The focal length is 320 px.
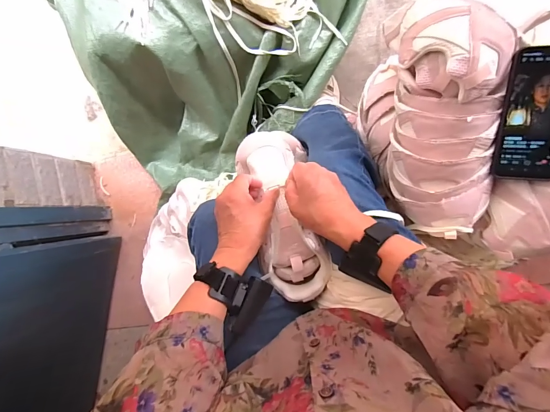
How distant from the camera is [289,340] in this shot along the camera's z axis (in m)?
0.395

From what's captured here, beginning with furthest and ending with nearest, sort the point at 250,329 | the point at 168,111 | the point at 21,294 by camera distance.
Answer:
the point at 168,111
the point at 21,294
the point at 250,329

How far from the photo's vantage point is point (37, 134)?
1228 mm

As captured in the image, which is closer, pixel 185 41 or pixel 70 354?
pixel 185 41

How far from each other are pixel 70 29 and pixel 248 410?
2.688 ft

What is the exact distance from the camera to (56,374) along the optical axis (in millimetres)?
712

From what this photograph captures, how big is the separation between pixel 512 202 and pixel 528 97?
0.488 ft

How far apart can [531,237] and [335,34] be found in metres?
0.539

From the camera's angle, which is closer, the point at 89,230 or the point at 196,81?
the point at 196,81

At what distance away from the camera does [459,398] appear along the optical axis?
0.267 m

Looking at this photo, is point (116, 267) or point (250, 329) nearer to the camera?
point (250, 329)

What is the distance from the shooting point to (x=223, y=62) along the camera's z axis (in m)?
0.713

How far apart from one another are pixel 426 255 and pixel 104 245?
79.8 cm

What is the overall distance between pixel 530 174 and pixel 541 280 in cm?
53.9

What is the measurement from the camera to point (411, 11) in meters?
0.451

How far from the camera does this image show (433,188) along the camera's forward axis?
0.462 metres

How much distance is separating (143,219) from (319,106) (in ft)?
1.916

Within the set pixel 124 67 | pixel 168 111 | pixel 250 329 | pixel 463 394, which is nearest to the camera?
pixel 463 394

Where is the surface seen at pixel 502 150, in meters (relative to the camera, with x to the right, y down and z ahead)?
(0.314, -0.076, 0.441)

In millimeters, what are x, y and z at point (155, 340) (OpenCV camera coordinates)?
(-115, 131, 313)

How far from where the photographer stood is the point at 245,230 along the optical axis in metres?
0.381

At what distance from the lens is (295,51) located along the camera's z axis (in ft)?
2.321

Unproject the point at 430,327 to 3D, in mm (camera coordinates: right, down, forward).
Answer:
(138, 108, 282)
